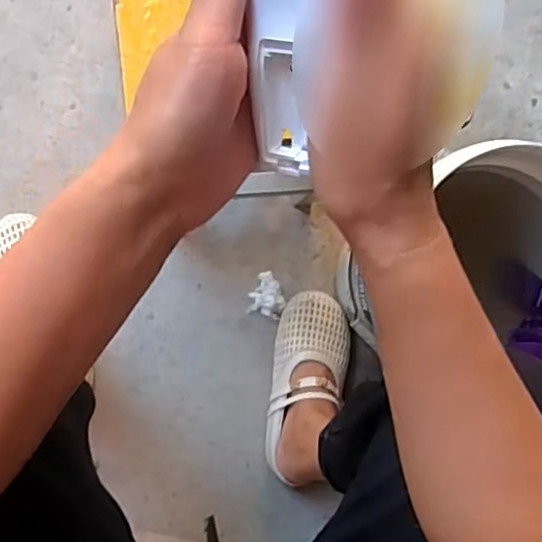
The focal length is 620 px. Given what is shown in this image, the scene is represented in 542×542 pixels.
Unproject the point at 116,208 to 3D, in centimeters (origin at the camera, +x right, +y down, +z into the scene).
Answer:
(-6.8, -2.6, 26.7)

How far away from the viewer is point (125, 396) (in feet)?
2.670

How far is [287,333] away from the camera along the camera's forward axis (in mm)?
834

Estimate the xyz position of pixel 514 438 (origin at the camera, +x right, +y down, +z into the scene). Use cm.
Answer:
(11.8, 8.4, 31.2)

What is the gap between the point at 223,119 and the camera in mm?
271

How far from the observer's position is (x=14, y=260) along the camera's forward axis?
0.270m

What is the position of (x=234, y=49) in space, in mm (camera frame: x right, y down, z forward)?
(-16, -88, 261)

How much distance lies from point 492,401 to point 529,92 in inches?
28.81

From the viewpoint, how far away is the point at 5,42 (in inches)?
32.25

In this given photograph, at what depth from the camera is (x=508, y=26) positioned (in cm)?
90.0

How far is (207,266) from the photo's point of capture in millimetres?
843

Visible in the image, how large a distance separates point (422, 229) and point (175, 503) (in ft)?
2.193

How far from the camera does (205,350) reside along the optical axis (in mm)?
840

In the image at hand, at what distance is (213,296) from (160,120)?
0.596 meters

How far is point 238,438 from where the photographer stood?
84.3cm
